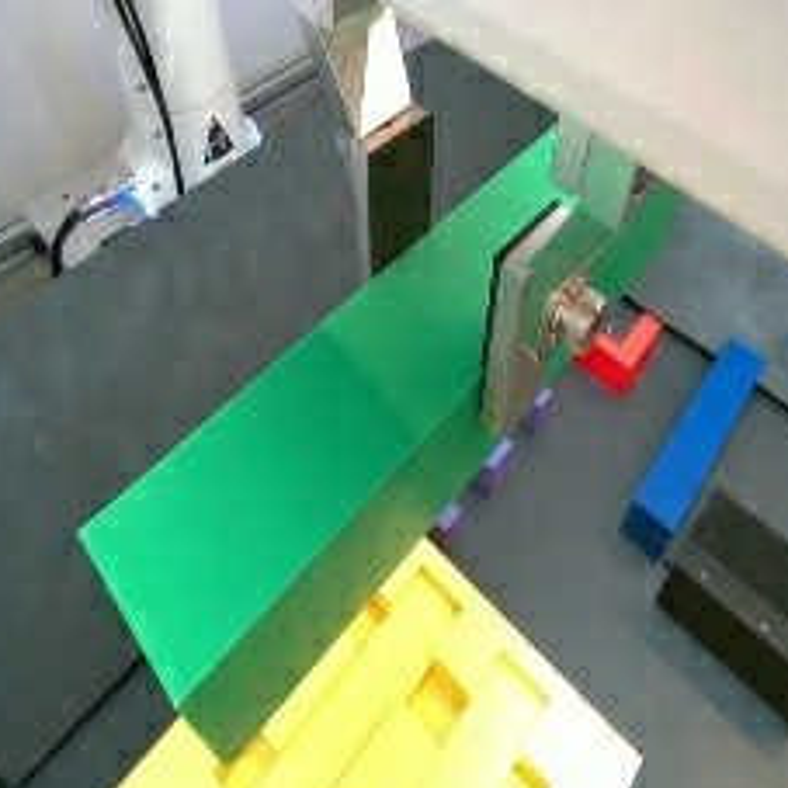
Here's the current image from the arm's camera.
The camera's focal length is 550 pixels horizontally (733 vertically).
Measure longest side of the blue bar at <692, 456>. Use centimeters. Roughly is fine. 20
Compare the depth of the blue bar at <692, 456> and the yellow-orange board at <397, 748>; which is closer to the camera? yellow-orange board
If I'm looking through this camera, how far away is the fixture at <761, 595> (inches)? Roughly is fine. 17
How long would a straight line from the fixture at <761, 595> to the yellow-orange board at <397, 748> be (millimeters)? 313
